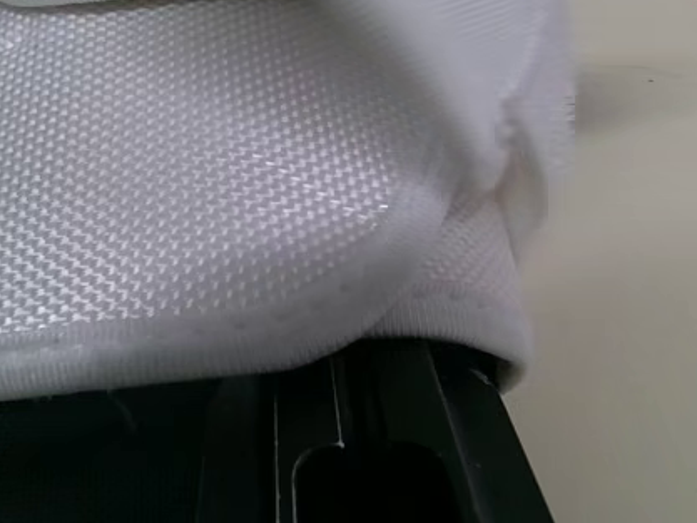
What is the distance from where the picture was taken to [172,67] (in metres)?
0.072

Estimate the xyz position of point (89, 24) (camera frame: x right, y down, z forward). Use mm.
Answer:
(-32, -29, 77)

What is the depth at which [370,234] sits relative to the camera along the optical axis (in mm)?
63

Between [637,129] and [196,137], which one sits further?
[637,129]

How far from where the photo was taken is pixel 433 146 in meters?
0.069

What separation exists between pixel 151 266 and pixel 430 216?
2.8 centimetres

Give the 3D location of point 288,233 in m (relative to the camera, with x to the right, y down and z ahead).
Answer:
(-0.006, -0.003, 0.063)

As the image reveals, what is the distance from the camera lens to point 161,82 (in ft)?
0.236

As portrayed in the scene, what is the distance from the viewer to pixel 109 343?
0.201 ft

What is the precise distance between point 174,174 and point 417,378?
3.2cm

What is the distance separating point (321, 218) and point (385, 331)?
13 millimetres

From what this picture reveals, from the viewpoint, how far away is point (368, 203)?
0.065 m

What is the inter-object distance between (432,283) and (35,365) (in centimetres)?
4.0

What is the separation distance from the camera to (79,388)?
0.210 feet

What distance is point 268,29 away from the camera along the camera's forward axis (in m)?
0.073

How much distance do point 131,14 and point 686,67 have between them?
0.638 ft

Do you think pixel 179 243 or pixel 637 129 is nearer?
pixel 179 243

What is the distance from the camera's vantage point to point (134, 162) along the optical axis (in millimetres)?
69

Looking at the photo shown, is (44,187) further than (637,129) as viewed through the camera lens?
No

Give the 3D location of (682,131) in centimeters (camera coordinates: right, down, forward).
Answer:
(9.3, -3.7, 19.0)

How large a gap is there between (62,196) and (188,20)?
0.082ft
